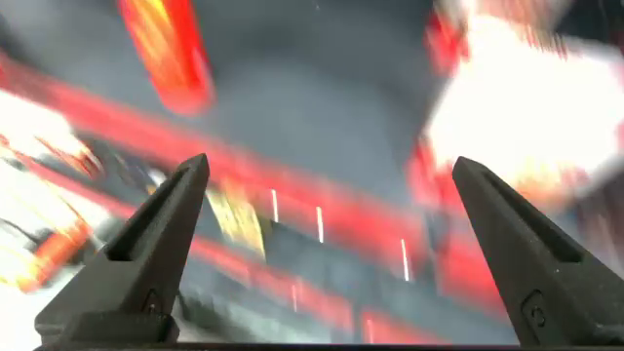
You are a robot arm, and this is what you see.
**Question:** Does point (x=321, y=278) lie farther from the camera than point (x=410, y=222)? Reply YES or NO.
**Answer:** YES

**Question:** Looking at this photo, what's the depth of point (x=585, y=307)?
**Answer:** ~6.6 cm

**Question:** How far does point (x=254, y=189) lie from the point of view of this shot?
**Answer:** ~35.0 cm

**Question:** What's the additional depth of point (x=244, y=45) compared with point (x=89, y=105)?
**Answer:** ~8.0 cm

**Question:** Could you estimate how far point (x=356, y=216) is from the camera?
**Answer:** ~33.7 cm

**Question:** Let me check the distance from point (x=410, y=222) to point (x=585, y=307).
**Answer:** ~25.9 cm

